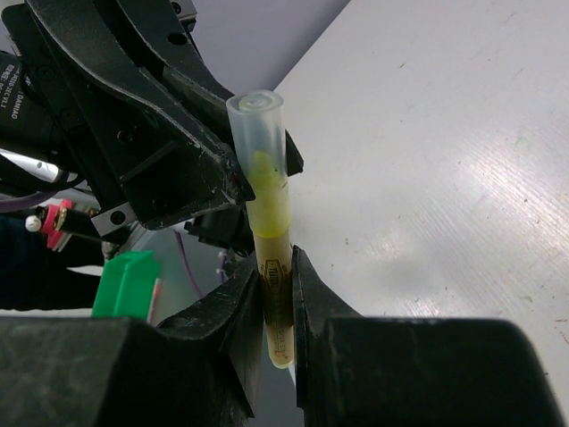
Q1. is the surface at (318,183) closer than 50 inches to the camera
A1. yes

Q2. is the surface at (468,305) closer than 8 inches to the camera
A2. no

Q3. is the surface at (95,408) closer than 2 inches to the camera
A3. yes

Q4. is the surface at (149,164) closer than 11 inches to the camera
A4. yes

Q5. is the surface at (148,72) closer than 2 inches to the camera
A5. no

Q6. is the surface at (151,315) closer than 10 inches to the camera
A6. no

